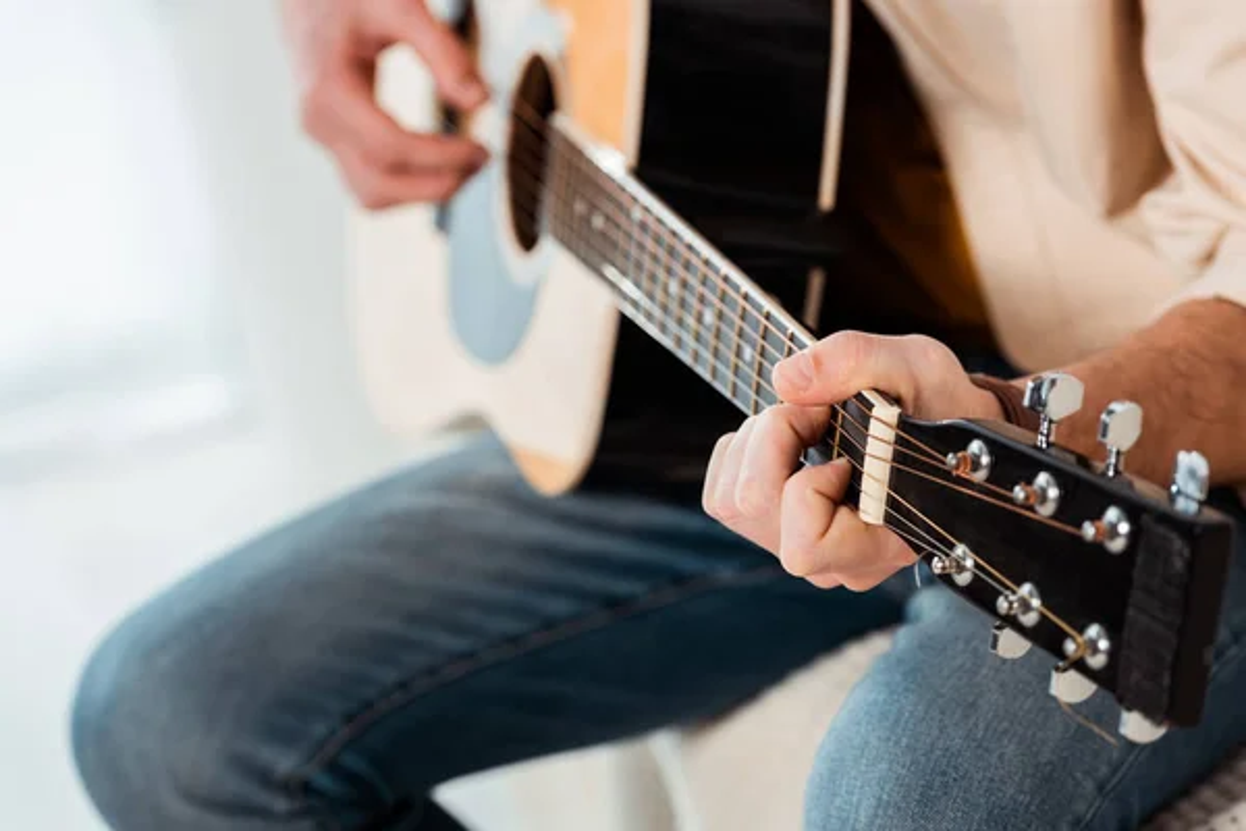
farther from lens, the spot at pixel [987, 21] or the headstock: The spot at pixel [987, 21]
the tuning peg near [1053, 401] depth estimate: 79.5 cm
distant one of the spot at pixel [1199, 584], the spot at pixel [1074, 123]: The spot at pixel [1074, 123]
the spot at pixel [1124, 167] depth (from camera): 110.6 cm
